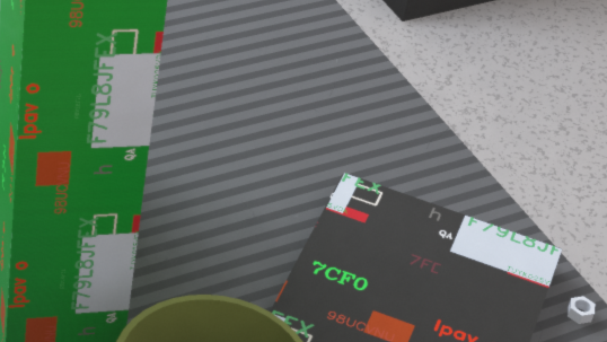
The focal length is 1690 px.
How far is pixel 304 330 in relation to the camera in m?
0.839

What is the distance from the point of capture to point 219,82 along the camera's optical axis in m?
0.998

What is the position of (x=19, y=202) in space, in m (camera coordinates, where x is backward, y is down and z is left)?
(-0.701, 0.013, 0.118)

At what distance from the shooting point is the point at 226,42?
102.9 cm

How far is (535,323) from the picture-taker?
868mm

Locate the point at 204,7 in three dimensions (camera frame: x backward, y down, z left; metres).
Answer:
(-1.052, -0.102, 0.061)

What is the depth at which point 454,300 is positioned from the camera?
87.1cm

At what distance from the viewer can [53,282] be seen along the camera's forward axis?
2.419 feet

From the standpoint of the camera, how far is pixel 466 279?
2.902 feet

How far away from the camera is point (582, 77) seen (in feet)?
7.327

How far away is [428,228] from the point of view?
2.984 feet

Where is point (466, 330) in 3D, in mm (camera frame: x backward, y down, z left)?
(-857, 81, -83)
